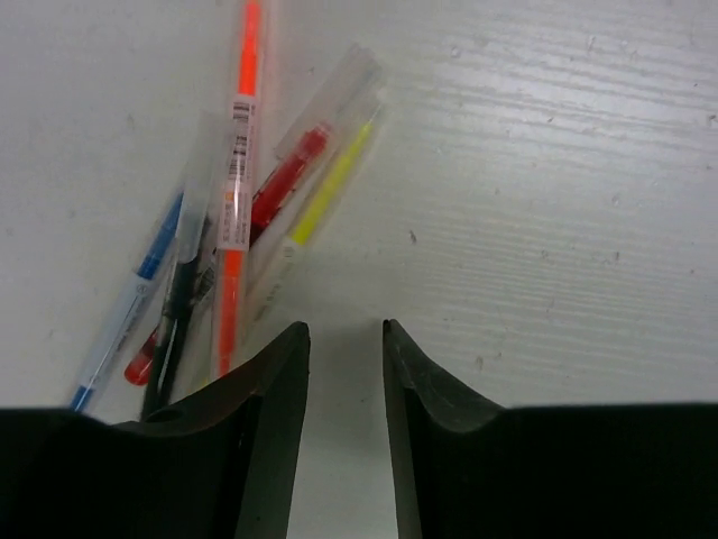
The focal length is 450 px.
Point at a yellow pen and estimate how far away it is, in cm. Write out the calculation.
Location: (322, 201)
Opposite edges: (247, 319), (380, 111)
Size in pixels = √((380 - 247)² + (319 - 111)²) = 247 px
Real size ≈ 8.5 cm
Distance = focal length · real size / size in pixels = 450 · 8.5 / 247 = 15.5 cm
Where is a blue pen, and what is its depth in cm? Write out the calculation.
Location: (128, 309)
Opposite edges: (118, 296), (144, 310)
Size in pixels = √((144 - 118)² + (310 - 296)²) = 30 px
Real size ≈ 1.0 cm
Distance = focal length · real size / size in pixels = 450 · 1.0 / 30 = 15.0 cm
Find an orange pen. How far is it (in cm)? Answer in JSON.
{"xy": [236, 213], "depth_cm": 14.2}
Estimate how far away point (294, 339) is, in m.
0.12
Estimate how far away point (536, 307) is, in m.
0.15
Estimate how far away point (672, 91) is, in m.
0.14
